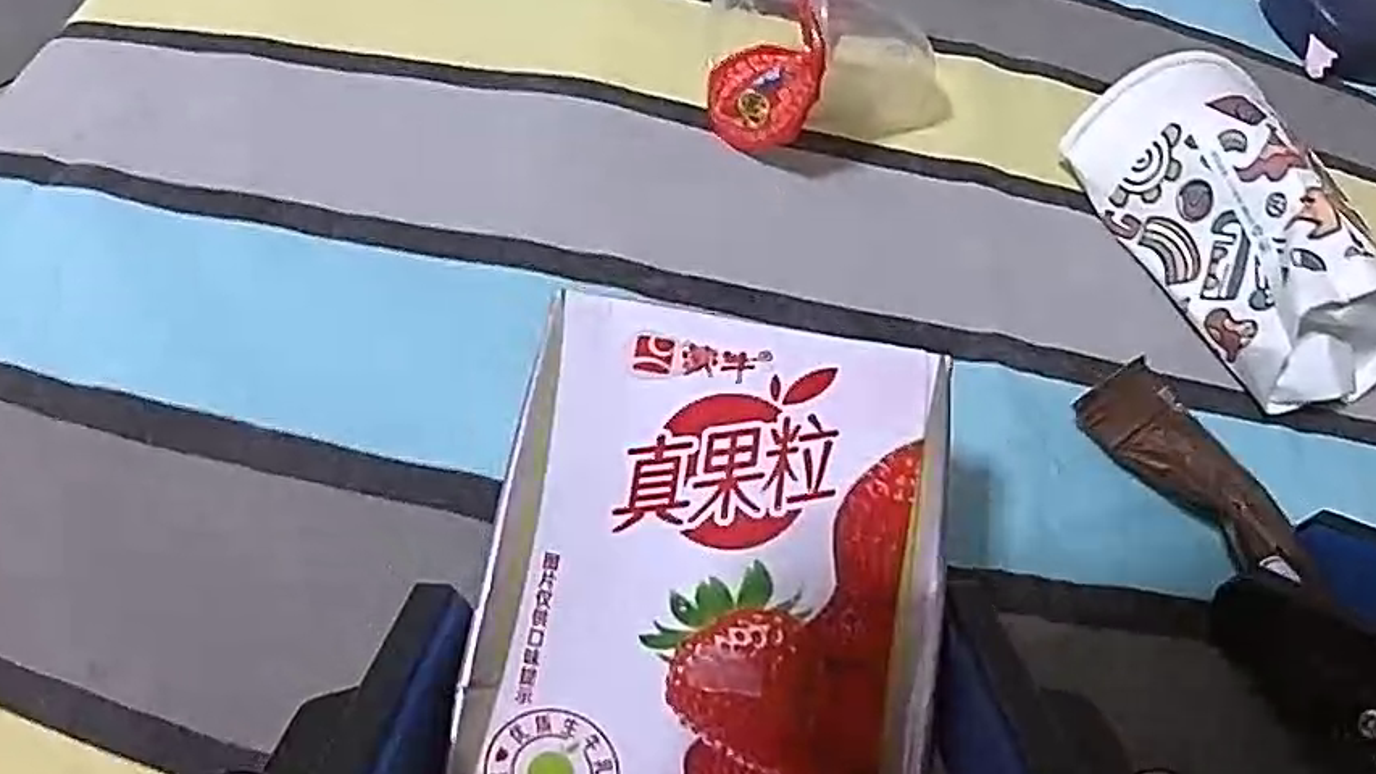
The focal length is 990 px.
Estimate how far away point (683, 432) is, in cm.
10.8
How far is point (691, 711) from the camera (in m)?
0.095
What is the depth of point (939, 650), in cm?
10.2
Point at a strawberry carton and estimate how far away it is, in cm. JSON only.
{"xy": [692, 711], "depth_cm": 9.5}
